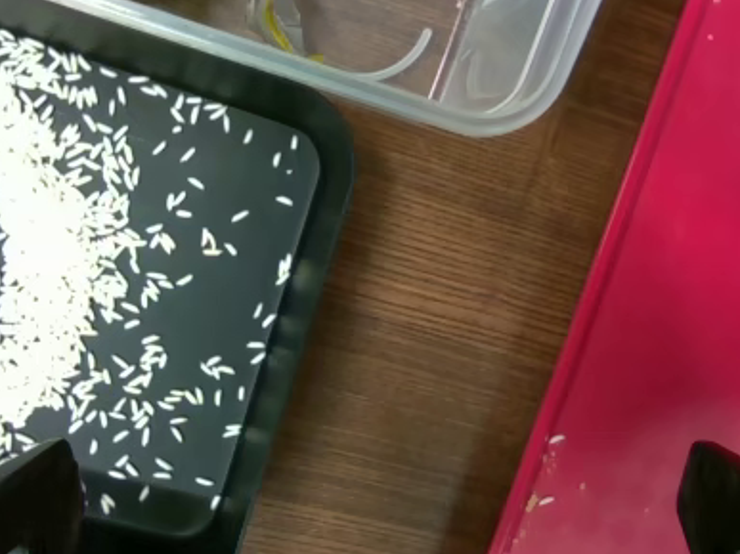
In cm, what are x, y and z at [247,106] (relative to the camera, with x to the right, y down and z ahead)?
(-4.4, -6.1, 22.1)

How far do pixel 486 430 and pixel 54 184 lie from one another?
0.188m

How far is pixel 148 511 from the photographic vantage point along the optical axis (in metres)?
0.242

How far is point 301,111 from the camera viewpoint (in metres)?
0.221

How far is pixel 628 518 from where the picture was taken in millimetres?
264

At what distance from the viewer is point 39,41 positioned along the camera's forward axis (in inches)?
8.32

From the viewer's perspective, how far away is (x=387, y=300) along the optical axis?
0.793ft

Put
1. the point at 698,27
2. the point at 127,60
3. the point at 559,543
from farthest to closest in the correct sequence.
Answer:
the point at 559,543
the point at 698,27
the point at 127,60

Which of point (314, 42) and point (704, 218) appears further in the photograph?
point (704, 218)

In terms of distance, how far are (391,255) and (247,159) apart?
0.064 m

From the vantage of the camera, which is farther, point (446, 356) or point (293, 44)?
point (446, 356)

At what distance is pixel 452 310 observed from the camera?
0.245 metres

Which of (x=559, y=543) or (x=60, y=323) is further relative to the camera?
(x=559, y=543)

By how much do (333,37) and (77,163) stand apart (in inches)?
3.99

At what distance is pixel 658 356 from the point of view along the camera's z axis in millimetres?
254

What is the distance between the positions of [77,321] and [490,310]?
15.5 cm

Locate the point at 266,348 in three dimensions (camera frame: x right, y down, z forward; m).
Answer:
(-0.039, 0.027, 0.237)

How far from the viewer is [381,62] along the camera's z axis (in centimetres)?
22.5

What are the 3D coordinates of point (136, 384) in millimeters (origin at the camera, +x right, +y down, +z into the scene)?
(-86, 40, 233)

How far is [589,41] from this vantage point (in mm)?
235

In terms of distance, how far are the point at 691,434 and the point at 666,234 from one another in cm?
8.7

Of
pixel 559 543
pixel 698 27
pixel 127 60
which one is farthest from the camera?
pixel 559 543

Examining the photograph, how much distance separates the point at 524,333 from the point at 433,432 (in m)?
0.054
